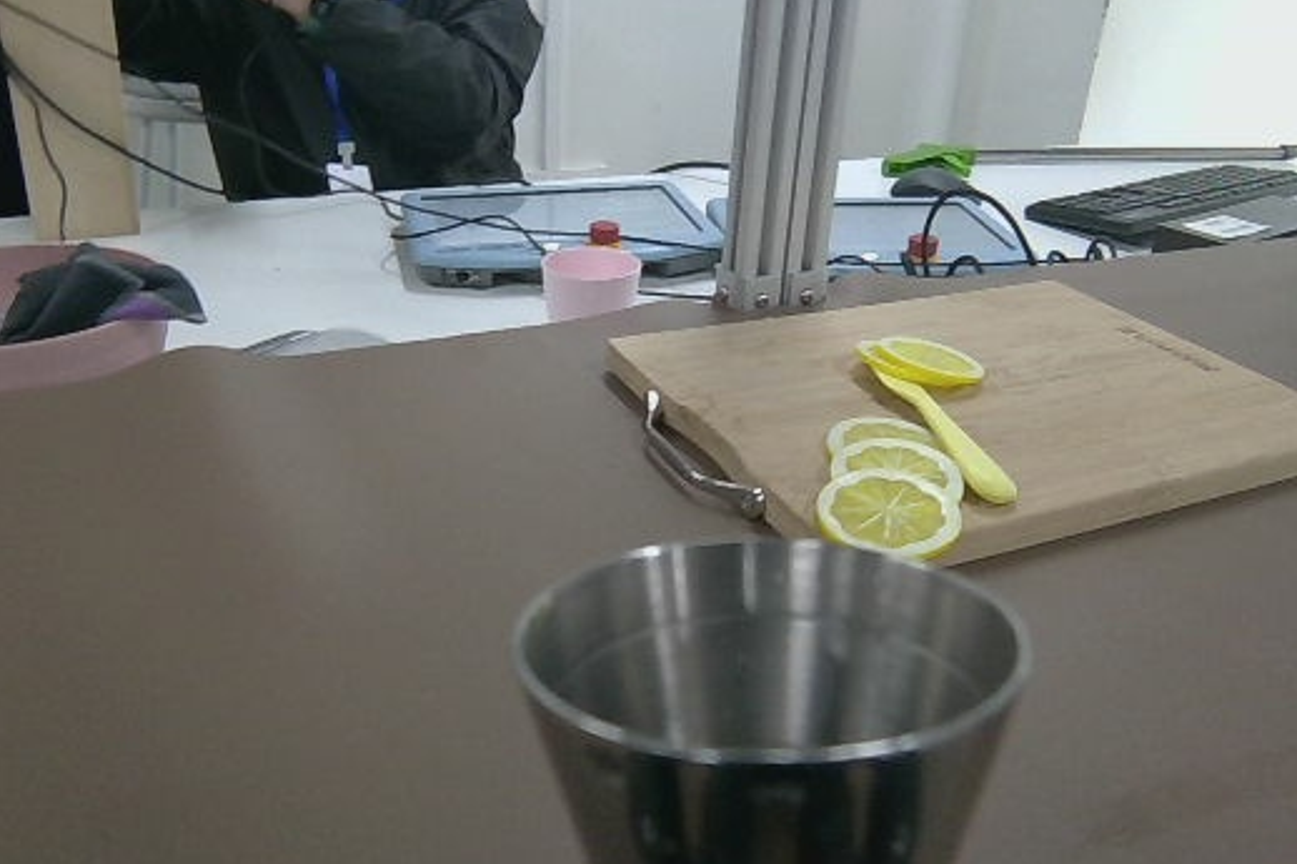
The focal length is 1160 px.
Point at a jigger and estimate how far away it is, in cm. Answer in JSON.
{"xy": [769, 714], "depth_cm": 13.1}
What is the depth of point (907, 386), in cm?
58.8
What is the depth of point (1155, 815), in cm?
36.5
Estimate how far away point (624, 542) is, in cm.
49.3
